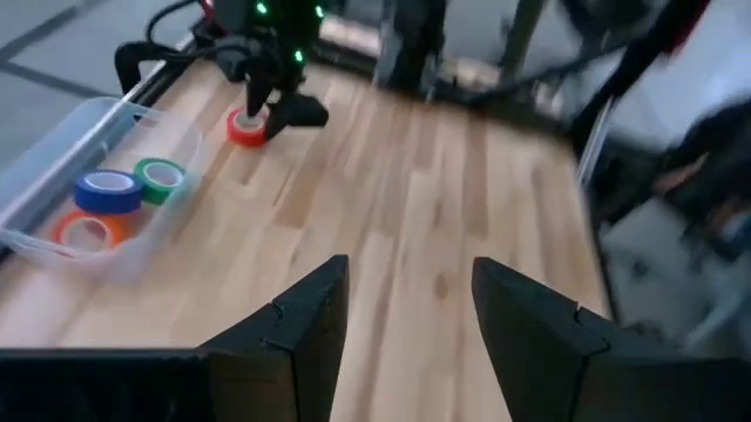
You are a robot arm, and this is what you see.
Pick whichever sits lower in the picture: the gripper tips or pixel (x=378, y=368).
pixel (x=378, y=368)
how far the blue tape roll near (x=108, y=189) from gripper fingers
42.5 cm
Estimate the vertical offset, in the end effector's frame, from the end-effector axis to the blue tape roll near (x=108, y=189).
5.8 cm down
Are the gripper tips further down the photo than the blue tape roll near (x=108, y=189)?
yes
